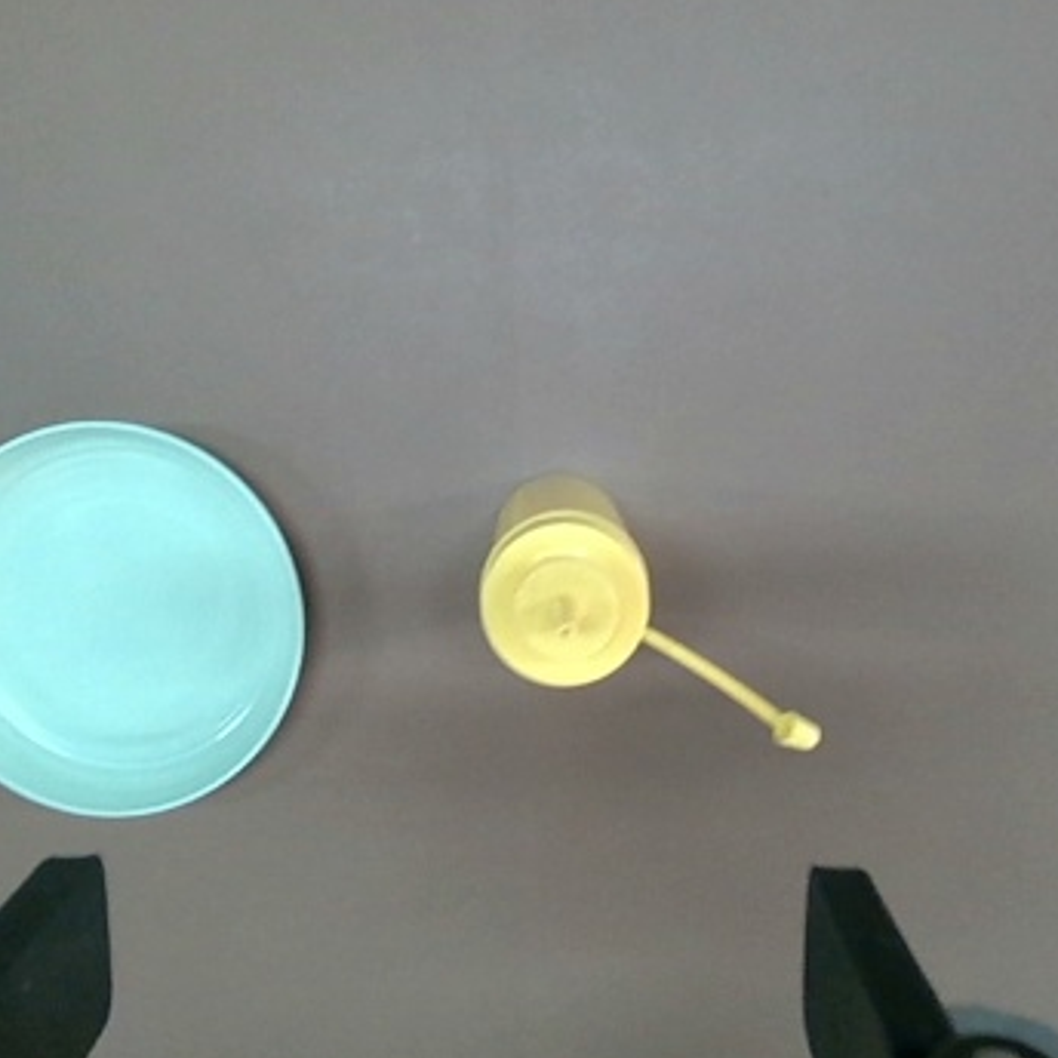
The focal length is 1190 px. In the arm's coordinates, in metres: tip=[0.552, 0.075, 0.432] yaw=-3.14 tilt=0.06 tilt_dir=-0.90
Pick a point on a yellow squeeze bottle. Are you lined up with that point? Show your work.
Yellow squeeze bottle: pixel (561, 595)
Spot straight below the gripper: (537, 580)
Gap right in the image ≈ 0.009 m
Gap up in the image ≈ -0.005 m
Image right, in the arm's axes = (cos(yaw), sin(yaw)) = (cos(-3.14), sin(-3.14)) = (-1.000, -0.002)
Image up, in the arm's axes = (-sin(yaw), cos(yaw)) = (0.002, -1.000)
Move = gap right · image right + gap up · image up = 0.009 · (-1.000, -0.002) + (-0.005) · (0.002, -1.000) = (-0.009, 0.005) m
New position = tip + move = (0.552, 0.075) + (-0.009, 0.005) = (0.543, 0.080) m
Length of the move = √((-0.009)² + 0.005²) = 0.010 m
Lined up (within 0.02 m)? 0.010 < 0.02, so yes
